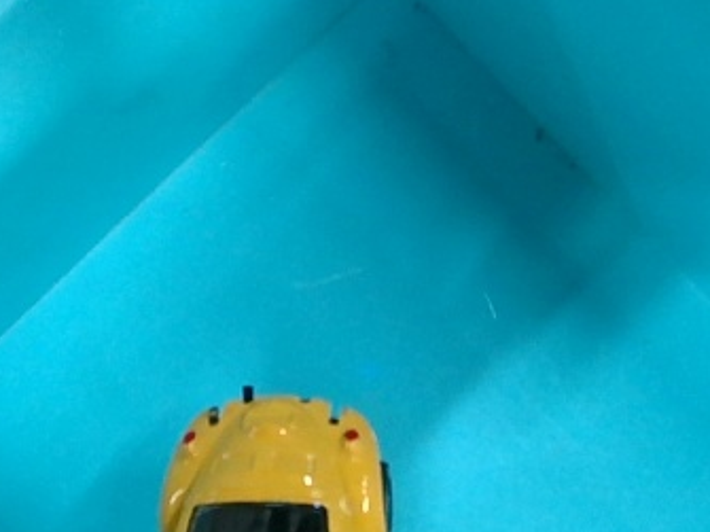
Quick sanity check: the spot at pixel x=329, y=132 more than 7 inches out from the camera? Yes.
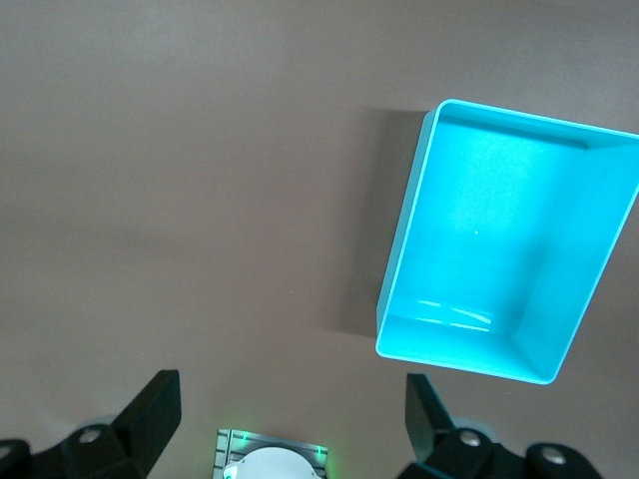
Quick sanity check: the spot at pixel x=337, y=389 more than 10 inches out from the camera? Yes.
